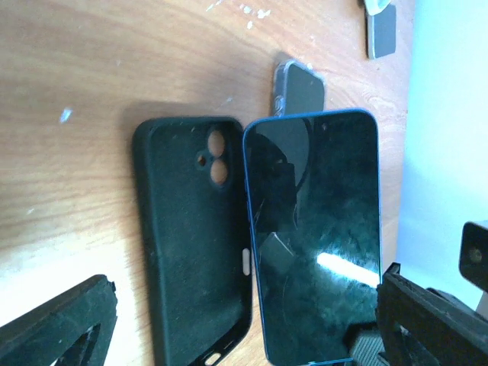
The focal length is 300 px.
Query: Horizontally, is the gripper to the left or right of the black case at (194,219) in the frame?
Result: right
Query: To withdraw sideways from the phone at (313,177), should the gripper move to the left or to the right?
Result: left
